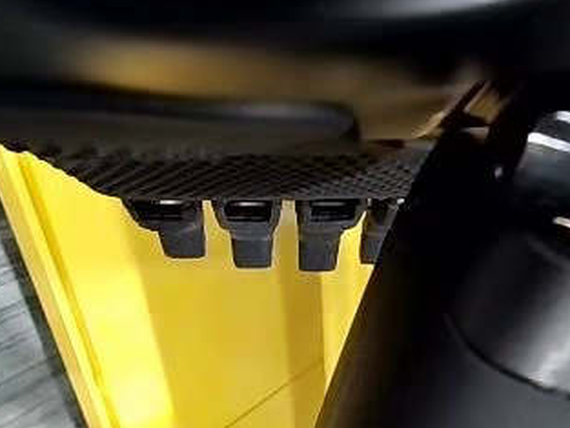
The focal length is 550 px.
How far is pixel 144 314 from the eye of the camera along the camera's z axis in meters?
0.64

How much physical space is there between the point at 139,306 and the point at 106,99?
60.8 centimetres

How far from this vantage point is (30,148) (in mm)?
68

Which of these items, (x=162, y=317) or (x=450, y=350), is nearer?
(x=450, y=350)

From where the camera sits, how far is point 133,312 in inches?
24.61

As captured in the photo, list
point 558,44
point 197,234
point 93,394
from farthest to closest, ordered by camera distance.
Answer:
1. point 93,394
2. point 197,234
3. point 558,44

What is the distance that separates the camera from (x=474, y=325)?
0.05 m

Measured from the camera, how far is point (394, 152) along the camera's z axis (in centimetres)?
7.4

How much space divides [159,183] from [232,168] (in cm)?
1.5

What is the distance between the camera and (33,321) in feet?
2.49

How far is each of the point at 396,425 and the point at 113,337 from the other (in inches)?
23.59

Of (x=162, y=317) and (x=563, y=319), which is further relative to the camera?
(x=162, y=317)

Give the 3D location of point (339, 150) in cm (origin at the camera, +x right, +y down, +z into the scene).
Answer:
(0.6, -0.7, 6.5)

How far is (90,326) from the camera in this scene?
586 millimetres

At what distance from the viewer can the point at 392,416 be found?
59 millimetres

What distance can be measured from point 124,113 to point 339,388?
0.04 meters

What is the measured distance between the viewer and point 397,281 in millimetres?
61

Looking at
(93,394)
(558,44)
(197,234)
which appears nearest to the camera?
(558,44)

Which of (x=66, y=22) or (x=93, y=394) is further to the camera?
(x=93, y=394)

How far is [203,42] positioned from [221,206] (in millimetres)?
78

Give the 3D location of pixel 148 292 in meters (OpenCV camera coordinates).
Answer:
(-0.158, 0.093, 0.636)

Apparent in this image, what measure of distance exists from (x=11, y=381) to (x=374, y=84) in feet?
2.75

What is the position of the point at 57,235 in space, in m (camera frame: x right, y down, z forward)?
(-0.223, 0.024, 0.548)
